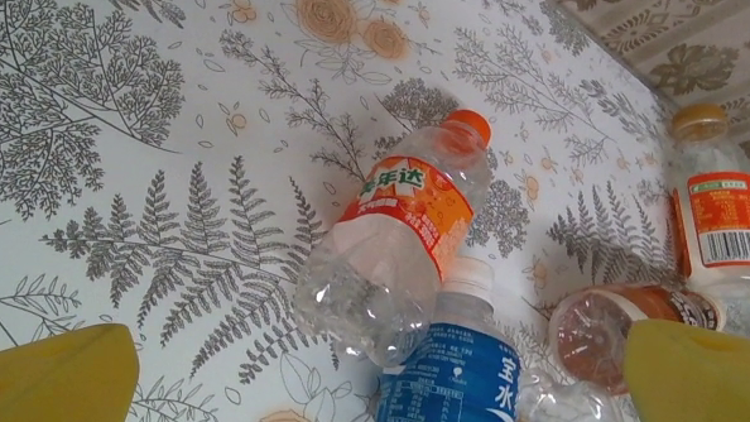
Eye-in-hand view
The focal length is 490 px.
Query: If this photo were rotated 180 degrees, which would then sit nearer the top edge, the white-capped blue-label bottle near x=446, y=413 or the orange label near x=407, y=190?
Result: the white-capped blue-label bottle
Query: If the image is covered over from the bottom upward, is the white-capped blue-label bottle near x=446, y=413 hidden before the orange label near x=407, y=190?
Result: yes
